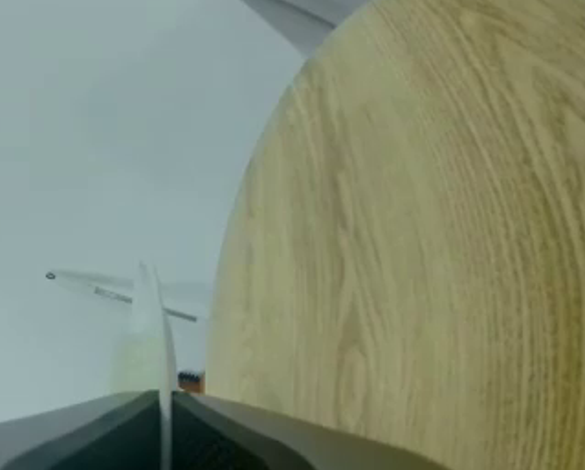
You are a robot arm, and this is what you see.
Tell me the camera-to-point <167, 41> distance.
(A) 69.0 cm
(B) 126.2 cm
A
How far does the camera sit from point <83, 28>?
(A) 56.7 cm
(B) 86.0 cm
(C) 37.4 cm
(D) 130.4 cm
A
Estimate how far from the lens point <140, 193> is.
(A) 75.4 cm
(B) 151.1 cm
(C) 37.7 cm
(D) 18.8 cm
A
